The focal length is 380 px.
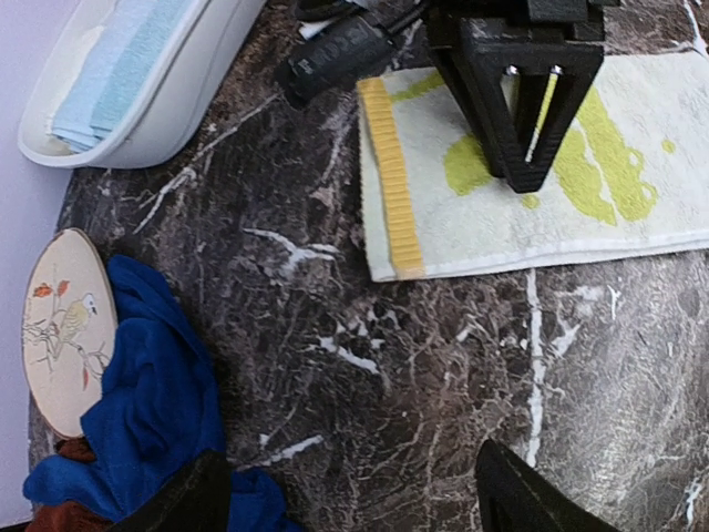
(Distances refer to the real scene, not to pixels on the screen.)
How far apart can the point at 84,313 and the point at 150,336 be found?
121mm

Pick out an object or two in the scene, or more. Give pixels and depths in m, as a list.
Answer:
- folded pale blue towel [111, 67]: 0.261 m
- oval floral disc [67, 333]: 0.302 m

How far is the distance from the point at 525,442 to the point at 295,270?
0.17m

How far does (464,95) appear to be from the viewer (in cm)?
17.3

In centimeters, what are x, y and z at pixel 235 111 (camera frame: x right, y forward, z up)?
(-8.8, 27.8, 12.4)

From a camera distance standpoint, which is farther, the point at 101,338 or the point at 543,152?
the point at 101,338

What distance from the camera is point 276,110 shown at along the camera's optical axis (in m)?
0.26

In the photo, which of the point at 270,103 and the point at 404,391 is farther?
the point at 270,103

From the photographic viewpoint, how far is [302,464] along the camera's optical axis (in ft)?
0.70

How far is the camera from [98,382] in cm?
27.7

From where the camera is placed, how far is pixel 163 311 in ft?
0.80

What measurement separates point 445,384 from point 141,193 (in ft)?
0.95

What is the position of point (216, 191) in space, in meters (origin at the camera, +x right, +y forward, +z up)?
(-0.096, 0.269, 0.057)

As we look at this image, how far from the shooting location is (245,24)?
271 millimetres

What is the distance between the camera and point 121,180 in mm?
319

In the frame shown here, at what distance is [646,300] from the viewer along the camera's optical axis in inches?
6.34

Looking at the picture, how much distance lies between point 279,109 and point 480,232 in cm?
17.0

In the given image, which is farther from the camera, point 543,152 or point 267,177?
point 267,177
